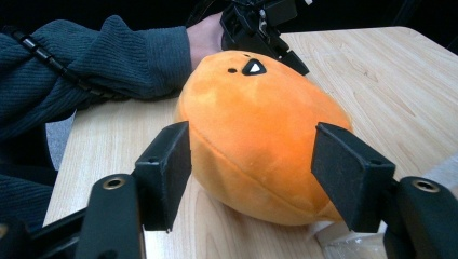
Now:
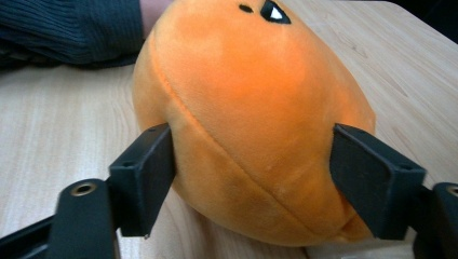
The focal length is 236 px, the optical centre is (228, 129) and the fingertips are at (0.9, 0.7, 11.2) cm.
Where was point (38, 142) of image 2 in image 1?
[121, 156]
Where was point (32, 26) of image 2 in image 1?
[121, 76]
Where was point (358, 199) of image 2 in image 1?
[336, 194]
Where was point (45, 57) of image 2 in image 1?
[122, 95]
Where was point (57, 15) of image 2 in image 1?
[135, 67]
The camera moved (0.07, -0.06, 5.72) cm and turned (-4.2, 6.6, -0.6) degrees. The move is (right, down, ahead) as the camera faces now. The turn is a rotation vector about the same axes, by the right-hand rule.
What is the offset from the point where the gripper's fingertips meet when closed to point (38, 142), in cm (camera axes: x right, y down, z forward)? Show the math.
In image 1: (121, 156)
Lens distortion: small
With the camera's turn undone = (121, 156) rotated by (4.2, -6.6, 0.6) degrees = (87, 138)
Shift in x = 87 − 38 = 49 px
Pixels from centre = 87 − 228 = -141 px
Depth = (focal length × move right − pixels from centre × move ahead) / shift = (236 × 0.07 − (-141) × 5.72) / 49 = (16.52 − (-806.52)) / 49 = 823.04 / 49 = 16.8 cm
Right of the camera ≈ -13.7 cm
Down from the camera ≈ 1.0 cm
From the fingertips = (right, down, depth) − fingertips = (-13.7, 1.0, 16.8) − (0.9, 0.7, 11.2) = (-14.6, 0.3, 5.6) cm
Would the fingertips close on that exact spot? no
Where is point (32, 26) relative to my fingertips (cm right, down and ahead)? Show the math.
In image 1: (121, 76)
Lens distortion: small
With the camera's turn undone = (121, 76) rotated by (4.2, -6.6, 0.6) degrees = (84, 52)
Shift in x = 84 − 32 = 52 px
Pixels from centre = 84 − 228 = -144 px
Depth = (focal length × move right − pixels from centre × move ahead) / shift = (236 × 0.07 − (-144) × 5.72) / 52 = (16.52 − (-823.68)) / 52 = 840.2 / 52 = 16.2 cm
Right of the camera = (x − centre x) × depth / focal length = (32 − 228) × 16.2 / 236 = -13.5 cm
Down from the camera = (y − centre y) × depth / focal length = (26 − 129) × 16.2 / 236 = -7.1 cm
From the fingertips = (right, down, depth) − fingertips = (-13.5, -7.1, 16.2) − (0.9, 0.7, 11.2) = (-14.4, -7.8, 5.0) cm
Would the fingertips close on that exact spot? no
